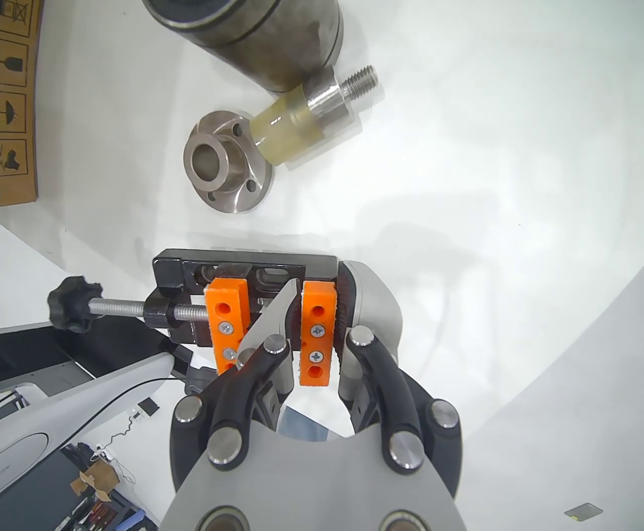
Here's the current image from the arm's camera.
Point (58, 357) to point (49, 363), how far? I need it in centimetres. 2.1
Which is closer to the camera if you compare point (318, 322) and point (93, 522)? point (318, 322)
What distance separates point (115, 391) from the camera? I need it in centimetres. 43.8
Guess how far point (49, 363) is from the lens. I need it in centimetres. 49.1
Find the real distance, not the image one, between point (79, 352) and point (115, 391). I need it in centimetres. 20.2
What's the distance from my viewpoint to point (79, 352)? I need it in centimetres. 53.5
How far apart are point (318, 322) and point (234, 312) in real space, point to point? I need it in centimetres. 4.3
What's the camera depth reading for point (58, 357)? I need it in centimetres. 51.1
